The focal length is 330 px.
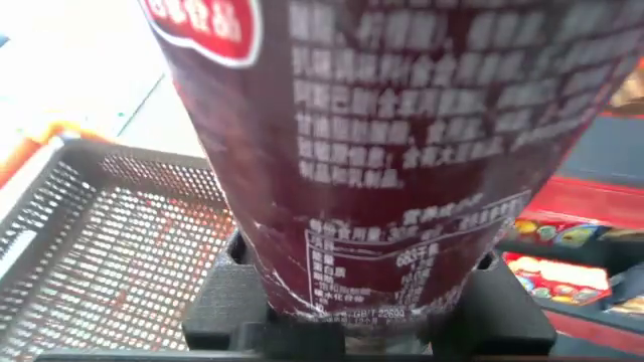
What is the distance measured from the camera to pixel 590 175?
27.8 centimetres

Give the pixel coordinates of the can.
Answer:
(382, 151)

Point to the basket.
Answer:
[101, 250]
